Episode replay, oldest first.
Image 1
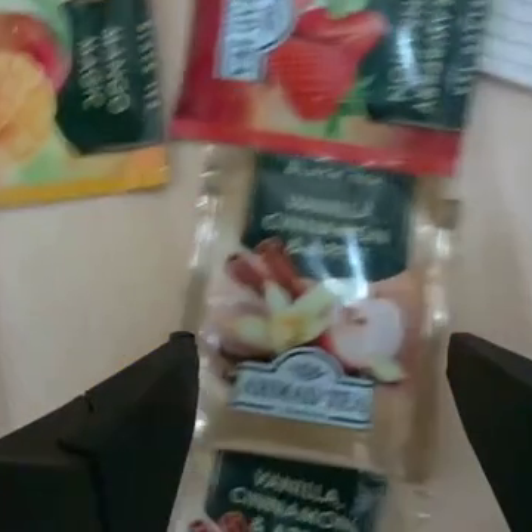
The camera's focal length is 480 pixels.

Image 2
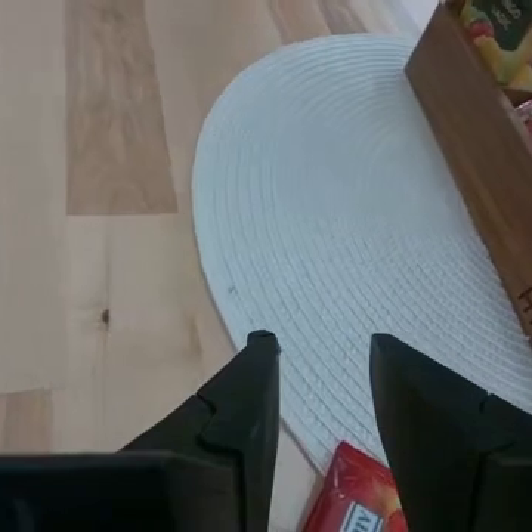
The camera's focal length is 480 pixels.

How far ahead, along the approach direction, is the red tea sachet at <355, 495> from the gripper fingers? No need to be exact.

Around 2 centimeters to go.

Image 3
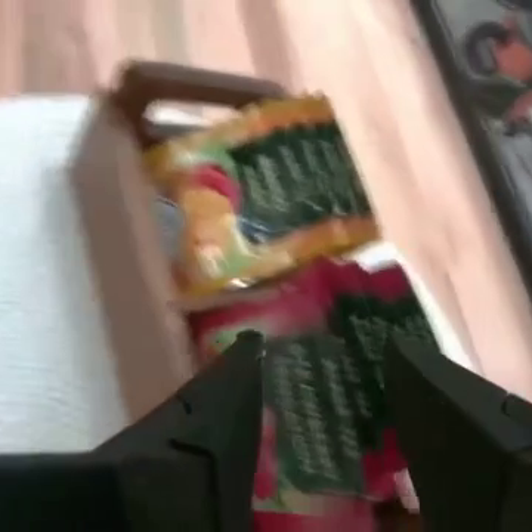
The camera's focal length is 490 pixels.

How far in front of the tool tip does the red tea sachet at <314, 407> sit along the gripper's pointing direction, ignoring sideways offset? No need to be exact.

Looks like 2 centimeters.

